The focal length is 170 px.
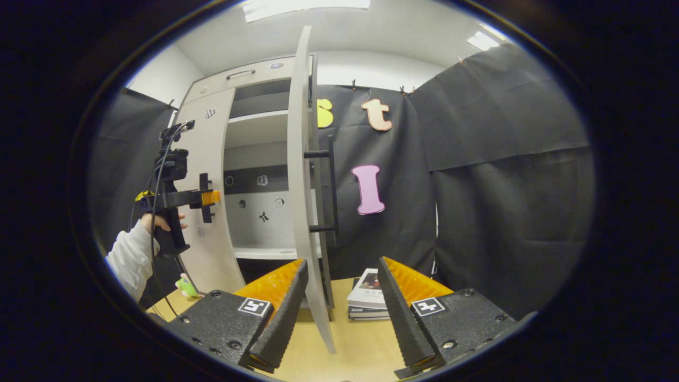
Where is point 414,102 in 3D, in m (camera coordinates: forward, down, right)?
(1.016, -0.787, 0.550)

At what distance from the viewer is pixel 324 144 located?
0.949m

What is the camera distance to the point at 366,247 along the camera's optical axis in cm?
98.5

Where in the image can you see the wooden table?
[360, 350]

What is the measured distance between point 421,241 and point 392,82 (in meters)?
1.396

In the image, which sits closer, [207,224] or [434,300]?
[434,300]

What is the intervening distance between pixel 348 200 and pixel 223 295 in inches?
35.50

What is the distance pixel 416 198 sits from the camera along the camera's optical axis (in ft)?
3.316

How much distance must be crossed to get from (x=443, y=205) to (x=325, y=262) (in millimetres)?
883

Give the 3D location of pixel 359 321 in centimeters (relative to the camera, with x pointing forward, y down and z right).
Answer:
(44.9, 51.3, 6.7)

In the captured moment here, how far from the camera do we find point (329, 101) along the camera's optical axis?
0.973 metres

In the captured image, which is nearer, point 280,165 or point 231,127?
point 231,127

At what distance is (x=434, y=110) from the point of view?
84.2 centimetres

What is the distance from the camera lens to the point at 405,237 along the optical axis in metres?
1.017

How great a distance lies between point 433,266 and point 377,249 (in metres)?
0.525

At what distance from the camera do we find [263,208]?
0.681 m

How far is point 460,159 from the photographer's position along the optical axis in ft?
2.455

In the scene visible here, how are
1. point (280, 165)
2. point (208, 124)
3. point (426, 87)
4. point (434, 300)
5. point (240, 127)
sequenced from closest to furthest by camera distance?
point (434, 300), point (208, 124), point (240, 127), point (280, 165), point (426, 87)
